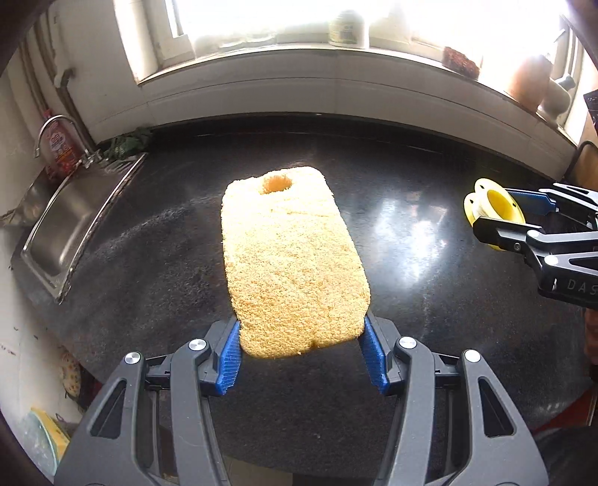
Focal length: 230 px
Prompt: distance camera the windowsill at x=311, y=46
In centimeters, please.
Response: ~29.4 centimeters

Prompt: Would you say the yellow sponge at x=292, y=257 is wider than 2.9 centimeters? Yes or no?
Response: yes

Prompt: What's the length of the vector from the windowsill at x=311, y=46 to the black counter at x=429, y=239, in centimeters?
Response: ~37.2 centimeters

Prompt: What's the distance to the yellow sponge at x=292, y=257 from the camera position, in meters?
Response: ~0.107 meters

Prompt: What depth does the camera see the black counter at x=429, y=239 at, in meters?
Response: ~0.273 meters

